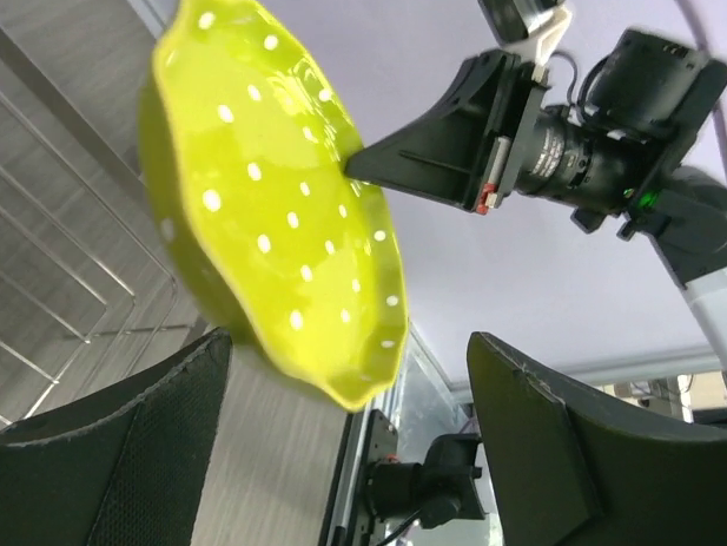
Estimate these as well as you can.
> The spot at pixel (65, 94) nearer to the lens than the plate at (268, 204)? (Use none if it's out of view.)
Nope
> From the camera, how far is the spot at pixel (7, 50)? Measure in centimeters.
About 31.1 centimetres
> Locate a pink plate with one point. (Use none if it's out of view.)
none
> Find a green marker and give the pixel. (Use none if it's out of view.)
none
